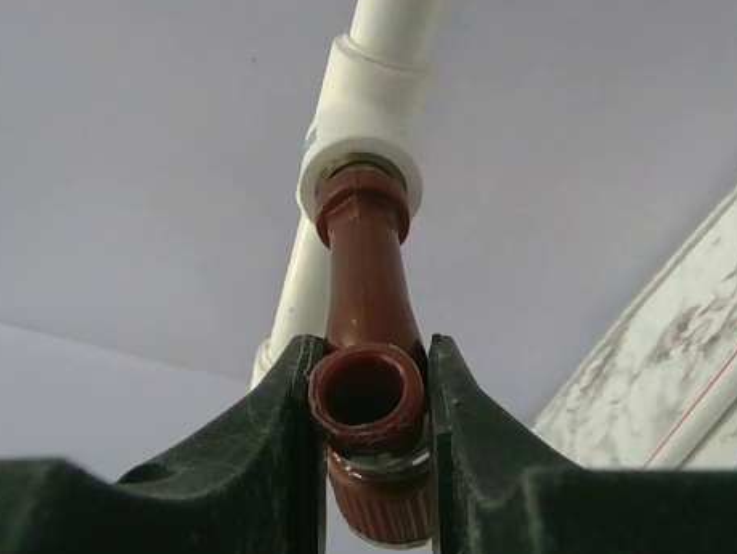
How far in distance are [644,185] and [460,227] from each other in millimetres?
202

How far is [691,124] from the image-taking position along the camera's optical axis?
576 millimetres

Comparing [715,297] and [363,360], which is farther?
[715,297]

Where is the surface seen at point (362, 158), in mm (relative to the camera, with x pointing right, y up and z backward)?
(-2, 33, -175)

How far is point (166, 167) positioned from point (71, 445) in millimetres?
436

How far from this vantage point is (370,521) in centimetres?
12.0

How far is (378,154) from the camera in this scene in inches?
6.86

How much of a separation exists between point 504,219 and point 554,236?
62 mm

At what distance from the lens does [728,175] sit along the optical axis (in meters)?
0.609

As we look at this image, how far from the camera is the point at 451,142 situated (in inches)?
24.84

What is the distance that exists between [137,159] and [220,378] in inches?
16.39

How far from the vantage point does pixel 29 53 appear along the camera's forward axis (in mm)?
619

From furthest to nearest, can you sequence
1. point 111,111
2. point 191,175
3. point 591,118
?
point 191,175, point 111,111, point 591,118

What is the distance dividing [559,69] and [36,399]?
81.8 cm

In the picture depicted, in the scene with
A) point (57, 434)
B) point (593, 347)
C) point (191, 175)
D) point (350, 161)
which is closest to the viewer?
point (350, 161)

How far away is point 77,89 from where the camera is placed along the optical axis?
25.33 inches

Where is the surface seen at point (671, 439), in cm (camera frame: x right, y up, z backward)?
(28.3, -15.1, -56.9)

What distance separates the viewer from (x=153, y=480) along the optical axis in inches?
2.85

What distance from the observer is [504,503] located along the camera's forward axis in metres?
0.043

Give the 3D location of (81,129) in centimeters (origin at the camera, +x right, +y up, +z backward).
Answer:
(-30.4, 15.7, -68.1)

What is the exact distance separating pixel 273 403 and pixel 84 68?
622 mm

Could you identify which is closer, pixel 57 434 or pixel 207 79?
pixel 207 79

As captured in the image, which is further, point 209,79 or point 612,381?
point 612,381
